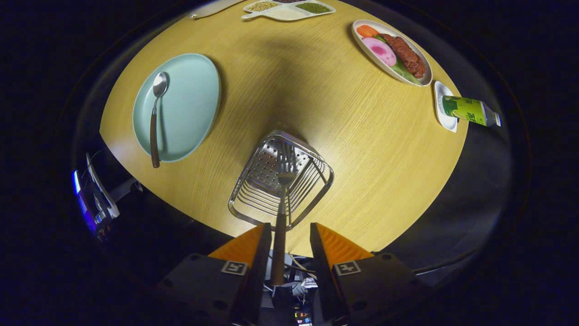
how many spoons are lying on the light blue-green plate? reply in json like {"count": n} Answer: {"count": 1}
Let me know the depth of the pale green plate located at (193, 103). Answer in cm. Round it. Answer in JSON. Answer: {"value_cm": 19}
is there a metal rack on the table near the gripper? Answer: yes, there's a silver metal rack right in front of the gripper.
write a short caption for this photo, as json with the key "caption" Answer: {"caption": "a robot gripper reaching over a wooden table set with dishes and utensils"}
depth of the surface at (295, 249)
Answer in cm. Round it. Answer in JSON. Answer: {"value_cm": 29}
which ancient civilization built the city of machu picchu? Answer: machu picchu was built by the inca.
